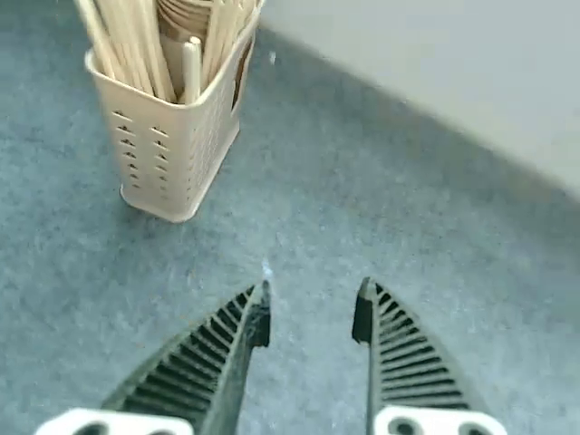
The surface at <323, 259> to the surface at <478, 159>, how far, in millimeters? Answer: 253 millimeters
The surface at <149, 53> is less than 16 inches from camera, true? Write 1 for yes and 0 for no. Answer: 1
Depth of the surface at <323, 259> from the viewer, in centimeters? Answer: Its depth is about 40.1 centimeters.
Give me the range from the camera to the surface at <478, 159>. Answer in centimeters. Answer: Roughly 50.9 centimeters.
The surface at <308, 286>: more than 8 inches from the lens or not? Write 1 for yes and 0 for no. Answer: 1
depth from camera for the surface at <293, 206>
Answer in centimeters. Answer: I'd say 42.1 centimeters.
